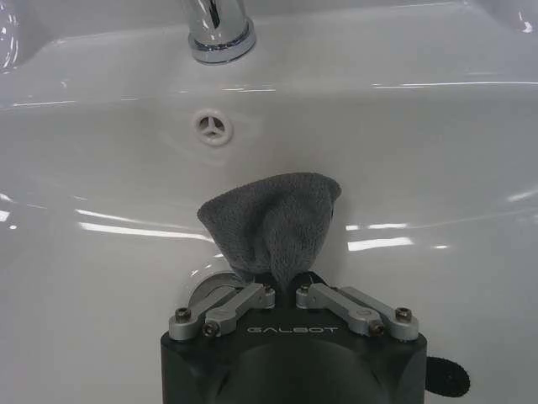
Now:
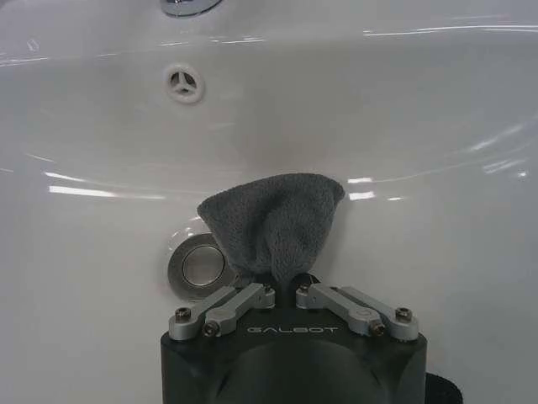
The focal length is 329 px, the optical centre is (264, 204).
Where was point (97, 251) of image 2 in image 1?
[120, 287]
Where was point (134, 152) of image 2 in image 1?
[160, 190]
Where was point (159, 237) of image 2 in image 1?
[182, 274]
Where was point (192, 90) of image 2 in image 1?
[220, 133]
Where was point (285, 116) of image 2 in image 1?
[310, 157]
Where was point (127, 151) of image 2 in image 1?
[154, 189]
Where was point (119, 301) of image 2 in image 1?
[141, 340]
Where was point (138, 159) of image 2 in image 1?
[164, 197]
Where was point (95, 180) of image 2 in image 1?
[121, 216]
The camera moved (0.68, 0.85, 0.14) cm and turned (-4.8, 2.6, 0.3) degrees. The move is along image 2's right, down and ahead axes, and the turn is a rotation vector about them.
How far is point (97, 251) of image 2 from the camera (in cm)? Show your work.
Match in image 1: (120, 287)
Lens distortion: small
With the camera's turn undone = (120, 287) rotated by (4.8, -2.6, -0.3) degrees = (105, 260)
Shift in y = 260 − 251 = 9 px, too small to triangulate
Depth ≈ 28.2 cm
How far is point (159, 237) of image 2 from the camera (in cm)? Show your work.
Match in image 1: (182, 274)
Lens distortion: small
With the camera's turn undone = (182, 274) rotated by (4.8, -2.6, -0.3) degrees = (168, 247)
Shift in y = 247 − 237 = 10 px
Pixels from centre = 247 − 204 = 43 px
Depth = (focal length × move down − pixels from centre × move ahead) ÷ shift = (329 × 0.85 − 43 × 0.14) ÷ 10 = (279.65 − 6.02) ÷ 10 = 273.63 ÷ 10 = 27.4 cm
